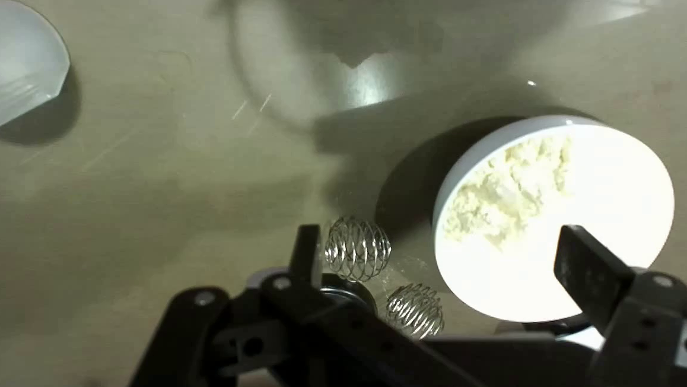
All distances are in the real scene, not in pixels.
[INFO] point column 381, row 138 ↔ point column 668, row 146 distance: 231 mm.
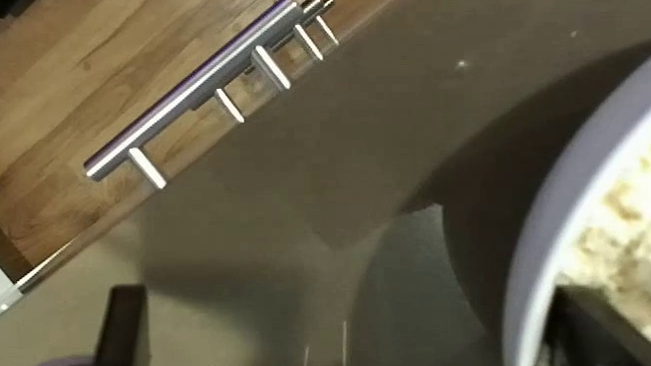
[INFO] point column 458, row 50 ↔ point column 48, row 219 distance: 1138 mm.
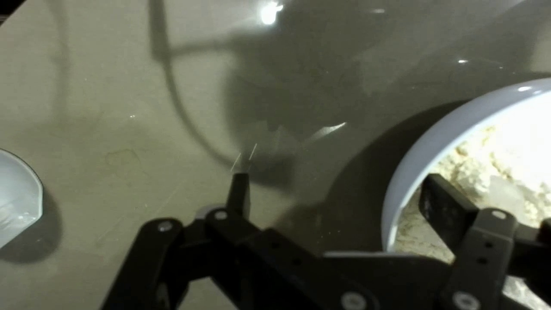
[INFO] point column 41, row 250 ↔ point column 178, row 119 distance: 184 mm.
